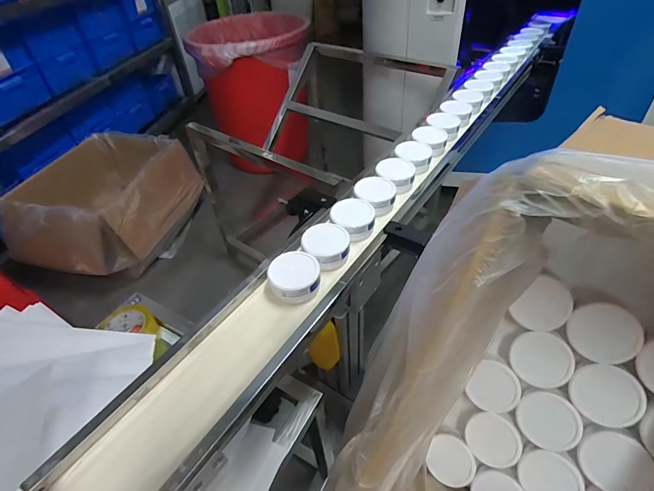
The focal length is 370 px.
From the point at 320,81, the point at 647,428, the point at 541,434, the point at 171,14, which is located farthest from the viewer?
the point at 171,14

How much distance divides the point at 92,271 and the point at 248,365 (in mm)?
1091

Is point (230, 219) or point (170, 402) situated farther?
point (230, 219)

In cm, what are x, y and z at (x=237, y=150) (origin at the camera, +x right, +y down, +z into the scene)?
(-37.2, -39.5, 153.3)

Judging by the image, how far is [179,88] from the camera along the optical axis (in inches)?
88.69

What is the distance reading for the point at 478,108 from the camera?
0.907 m

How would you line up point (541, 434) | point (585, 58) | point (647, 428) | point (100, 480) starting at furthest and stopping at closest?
1. point (585, 58)
2. point (541, 434)
3. point (647, 428)
4. point (100, 480)

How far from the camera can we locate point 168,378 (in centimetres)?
46.5

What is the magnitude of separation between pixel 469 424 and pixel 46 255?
1312 mm

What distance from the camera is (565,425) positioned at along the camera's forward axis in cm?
48.6

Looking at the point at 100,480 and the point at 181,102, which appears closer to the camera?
the point at 100,480

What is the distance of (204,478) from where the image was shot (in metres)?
0.410

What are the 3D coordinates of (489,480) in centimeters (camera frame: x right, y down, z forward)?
(23.4, 33.8, 53.3)

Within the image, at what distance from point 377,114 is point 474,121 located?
2.028ft

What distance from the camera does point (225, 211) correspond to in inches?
62.03

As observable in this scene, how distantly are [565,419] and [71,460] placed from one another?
59.4 centimetres

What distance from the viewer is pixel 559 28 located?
4.575 feet

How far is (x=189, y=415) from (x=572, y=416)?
0.483 m

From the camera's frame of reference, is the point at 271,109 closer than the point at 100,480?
No

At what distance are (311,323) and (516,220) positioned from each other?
30.6 centimetres

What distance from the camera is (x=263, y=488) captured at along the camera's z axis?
51.9 centimetres

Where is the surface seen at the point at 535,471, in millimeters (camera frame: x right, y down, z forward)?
(283, 307, 503)

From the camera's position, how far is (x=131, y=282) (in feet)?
4.550
